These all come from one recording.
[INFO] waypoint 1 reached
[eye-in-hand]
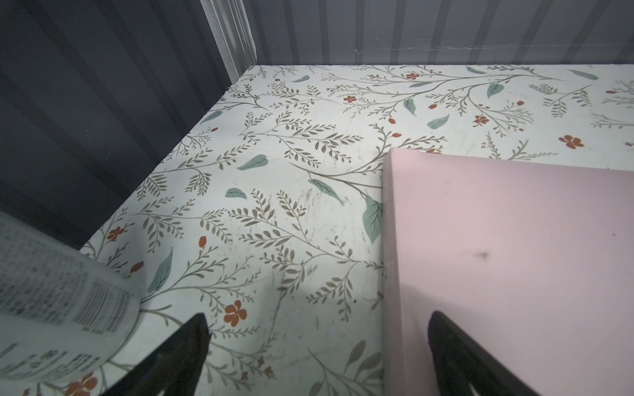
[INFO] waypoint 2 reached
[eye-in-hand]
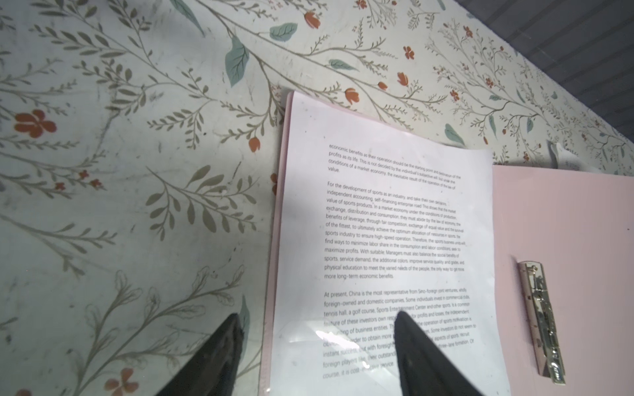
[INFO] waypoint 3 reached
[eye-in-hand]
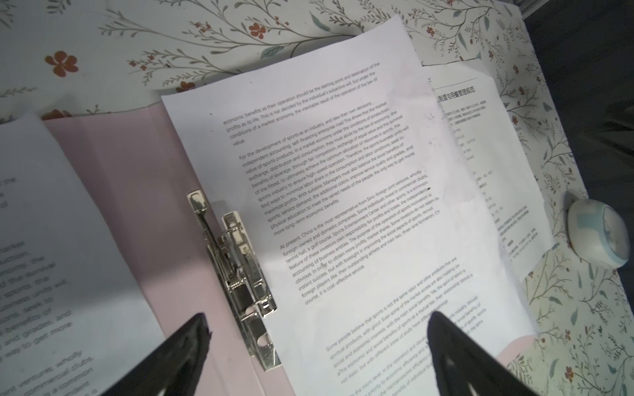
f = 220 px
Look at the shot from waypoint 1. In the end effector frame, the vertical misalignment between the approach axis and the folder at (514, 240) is 0.8 cm up.
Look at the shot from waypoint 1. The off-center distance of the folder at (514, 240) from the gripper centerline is 11.8 cm right.
